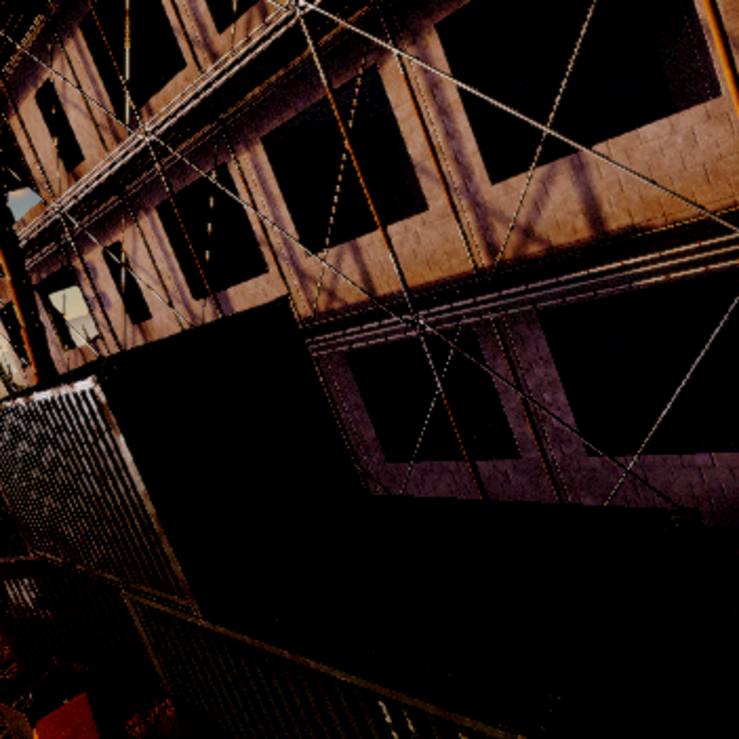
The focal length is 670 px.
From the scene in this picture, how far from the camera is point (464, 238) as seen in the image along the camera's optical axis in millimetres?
9166

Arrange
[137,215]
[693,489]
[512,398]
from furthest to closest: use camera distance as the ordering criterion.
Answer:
[137,215], [512,398], [693,489]

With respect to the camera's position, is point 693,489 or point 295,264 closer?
point 693,489

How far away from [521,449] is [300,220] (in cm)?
539

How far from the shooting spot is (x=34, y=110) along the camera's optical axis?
52.3 feet

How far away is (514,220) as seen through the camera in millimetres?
8634

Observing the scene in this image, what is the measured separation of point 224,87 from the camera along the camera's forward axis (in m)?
9.75

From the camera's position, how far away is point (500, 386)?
10.1 m

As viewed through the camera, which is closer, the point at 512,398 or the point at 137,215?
the point at 512,398

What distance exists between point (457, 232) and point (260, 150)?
4.14m

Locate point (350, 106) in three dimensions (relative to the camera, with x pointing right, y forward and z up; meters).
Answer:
(-0.42, 14.11, 5.69)

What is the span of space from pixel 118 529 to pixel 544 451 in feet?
18.9

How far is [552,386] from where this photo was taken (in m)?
9.52

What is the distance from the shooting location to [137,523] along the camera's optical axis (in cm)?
716

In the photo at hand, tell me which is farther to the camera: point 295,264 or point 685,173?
point 295,264

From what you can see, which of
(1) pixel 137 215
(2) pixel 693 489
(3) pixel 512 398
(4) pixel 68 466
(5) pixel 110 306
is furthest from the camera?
(5) pixel 110 306

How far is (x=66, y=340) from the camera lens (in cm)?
1944

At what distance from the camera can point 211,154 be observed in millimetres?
12310

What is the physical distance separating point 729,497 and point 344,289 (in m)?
6.40

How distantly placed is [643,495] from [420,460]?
3.91 m

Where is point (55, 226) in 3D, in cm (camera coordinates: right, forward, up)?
(-736, 1544, 339)

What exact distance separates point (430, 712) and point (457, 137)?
6.93 metres

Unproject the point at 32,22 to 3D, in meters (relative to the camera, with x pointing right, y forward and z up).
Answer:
(-7.25, 13.85, 7.49)
